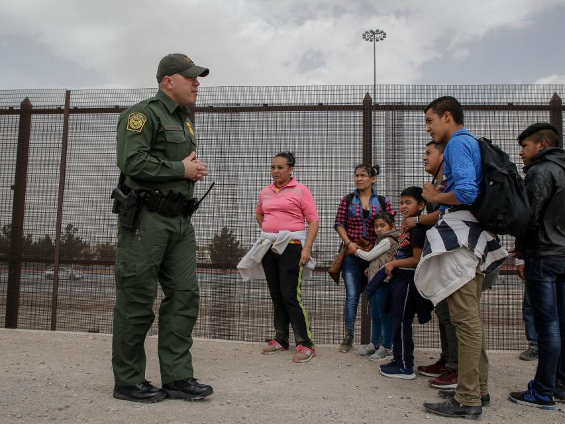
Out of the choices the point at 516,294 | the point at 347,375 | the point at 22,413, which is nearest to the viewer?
the point at 22,413

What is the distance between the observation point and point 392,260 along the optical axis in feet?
13.0

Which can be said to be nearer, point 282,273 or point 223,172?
point 282,273

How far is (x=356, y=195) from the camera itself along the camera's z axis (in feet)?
15.0

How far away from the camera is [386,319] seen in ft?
13.4

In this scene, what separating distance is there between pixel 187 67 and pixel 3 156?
12.1 feet

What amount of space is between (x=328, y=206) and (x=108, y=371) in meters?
2.78

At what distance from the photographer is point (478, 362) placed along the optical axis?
108 inches

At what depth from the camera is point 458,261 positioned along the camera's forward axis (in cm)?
276

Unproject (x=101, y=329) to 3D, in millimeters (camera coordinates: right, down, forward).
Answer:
(-2200, 1426, 5302)

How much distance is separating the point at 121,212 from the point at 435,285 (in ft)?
7.14

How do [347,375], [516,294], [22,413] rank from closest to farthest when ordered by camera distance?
[22,413] < [347,375] < [516,294]

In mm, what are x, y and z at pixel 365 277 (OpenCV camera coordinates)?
(865, 682, 4517)

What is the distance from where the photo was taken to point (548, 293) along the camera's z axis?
297 cm

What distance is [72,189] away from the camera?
5.37 meters

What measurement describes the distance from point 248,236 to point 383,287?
1.73 m

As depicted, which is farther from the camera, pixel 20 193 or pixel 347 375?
pixel 20 193

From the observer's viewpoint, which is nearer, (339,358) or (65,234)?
(339,358)

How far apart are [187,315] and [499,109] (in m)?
4.03

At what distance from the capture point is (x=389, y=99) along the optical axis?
16.3ft

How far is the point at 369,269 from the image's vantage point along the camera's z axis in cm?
422

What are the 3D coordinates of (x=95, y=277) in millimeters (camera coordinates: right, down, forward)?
(-2259, 798, 5291)

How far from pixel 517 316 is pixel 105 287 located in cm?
480
